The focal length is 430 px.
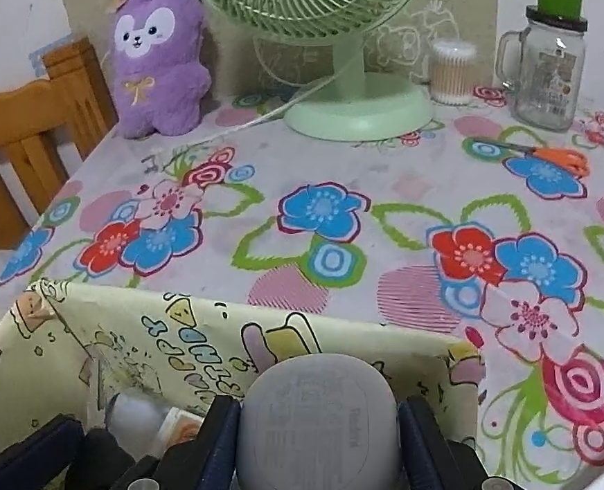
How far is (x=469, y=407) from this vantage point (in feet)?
0.355

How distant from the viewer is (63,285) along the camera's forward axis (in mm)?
168

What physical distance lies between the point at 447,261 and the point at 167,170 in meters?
0.304

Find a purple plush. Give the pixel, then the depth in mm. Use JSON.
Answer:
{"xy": [157, 55], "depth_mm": 455}

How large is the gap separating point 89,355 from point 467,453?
0.626 feet

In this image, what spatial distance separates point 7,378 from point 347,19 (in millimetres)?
359

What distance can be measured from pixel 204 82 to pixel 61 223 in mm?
237

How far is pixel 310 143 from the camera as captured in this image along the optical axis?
1.442 ft

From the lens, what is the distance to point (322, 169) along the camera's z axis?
0.396 metres

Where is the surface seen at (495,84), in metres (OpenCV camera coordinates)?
(0.270, -0.237, 0.534)

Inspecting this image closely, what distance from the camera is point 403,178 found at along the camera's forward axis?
0.371 metres

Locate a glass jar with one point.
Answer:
(548, 68)

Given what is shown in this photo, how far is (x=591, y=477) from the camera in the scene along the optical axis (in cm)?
15.7

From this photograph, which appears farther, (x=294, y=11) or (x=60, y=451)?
(x=294, y=11)

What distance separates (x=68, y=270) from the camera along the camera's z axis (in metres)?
0.336

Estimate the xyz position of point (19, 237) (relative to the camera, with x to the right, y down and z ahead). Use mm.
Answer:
(-587, -34, 747)

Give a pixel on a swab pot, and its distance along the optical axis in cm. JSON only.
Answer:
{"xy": [451, 72], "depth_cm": 46.4}

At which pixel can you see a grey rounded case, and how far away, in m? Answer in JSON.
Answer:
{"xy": [320, 449], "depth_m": 0.096}

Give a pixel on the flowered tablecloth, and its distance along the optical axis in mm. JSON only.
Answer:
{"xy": [393, 214], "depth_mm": 333}

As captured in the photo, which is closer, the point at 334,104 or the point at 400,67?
the point at 334,104

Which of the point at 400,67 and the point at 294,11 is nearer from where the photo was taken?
the point at 294,11

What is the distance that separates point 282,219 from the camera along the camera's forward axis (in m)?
0.339
